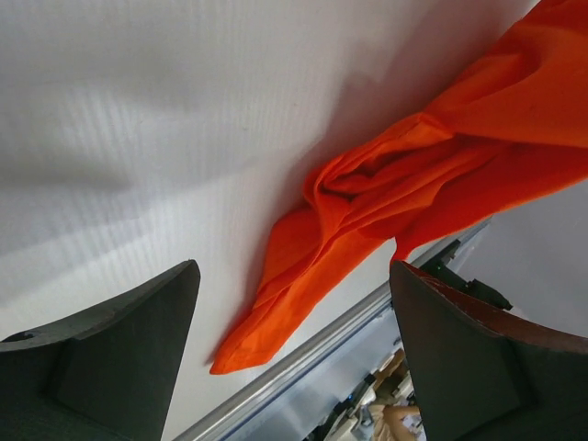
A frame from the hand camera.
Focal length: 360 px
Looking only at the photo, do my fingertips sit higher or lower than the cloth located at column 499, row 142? lower
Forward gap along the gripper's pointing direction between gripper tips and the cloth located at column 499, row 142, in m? 0.088 metres
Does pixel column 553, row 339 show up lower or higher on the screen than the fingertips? lower
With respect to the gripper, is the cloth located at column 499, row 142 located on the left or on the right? right
